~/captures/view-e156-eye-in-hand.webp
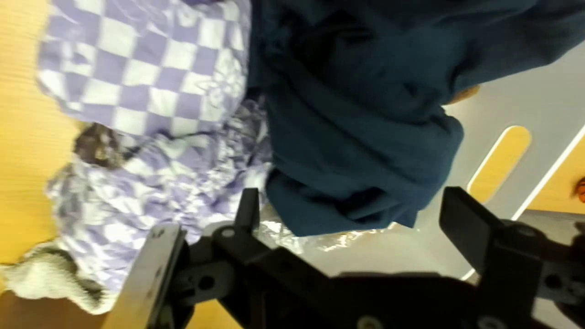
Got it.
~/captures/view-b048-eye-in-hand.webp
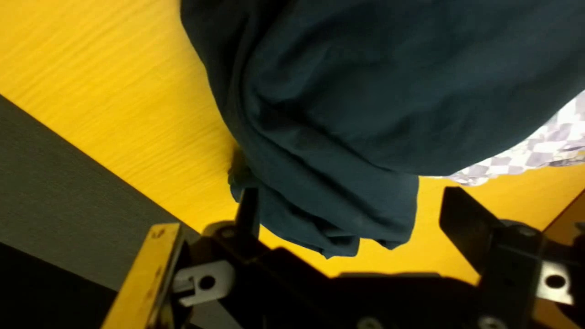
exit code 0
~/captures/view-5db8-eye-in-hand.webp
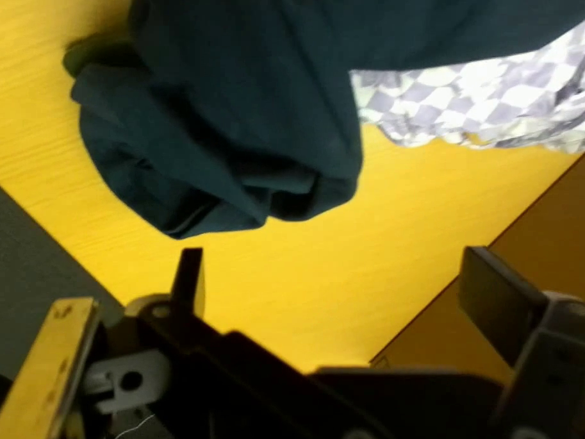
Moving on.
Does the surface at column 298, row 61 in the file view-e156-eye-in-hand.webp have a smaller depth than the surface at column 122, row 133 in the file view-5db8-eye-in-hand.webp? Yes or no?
Yes.

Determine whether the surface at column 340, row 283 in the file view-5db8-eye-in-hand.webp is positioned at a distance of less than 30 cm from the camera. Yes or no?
No.

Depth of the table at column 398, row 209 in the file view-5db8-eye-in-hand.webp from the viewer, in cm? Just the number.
45.7

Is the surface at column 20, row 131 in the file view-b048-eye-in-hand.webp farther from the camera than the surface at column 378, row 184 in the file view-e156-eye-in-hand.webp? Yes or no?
Yes.

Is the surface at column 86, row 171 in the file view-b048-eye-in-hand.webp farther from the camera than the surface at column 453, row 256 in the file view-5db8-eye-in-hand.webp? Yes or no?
Yes.

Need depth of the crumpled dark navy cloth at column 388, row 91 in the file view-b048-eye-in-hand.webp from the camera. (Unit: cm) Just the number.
20.9

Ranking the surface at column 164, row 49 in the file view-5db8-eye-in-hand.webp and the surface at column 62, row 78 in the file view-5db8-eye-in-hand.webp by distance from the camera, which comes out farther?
surface at column 62, row 78 in the file view-5db8-eye-in-hand.webp

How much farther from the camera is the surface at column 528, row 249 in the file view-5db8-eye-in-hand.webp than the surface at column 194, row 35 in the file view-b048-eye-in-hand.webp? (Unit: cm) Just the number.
24.7

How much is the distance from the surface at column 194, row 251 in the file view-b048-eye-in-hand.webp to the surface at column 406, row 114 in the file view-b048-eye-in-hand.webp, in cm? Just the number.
16.4

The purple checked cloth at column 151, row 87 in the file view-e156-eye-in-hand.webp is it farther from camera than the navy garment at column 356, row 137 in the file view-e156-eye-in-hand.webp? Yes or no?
No.

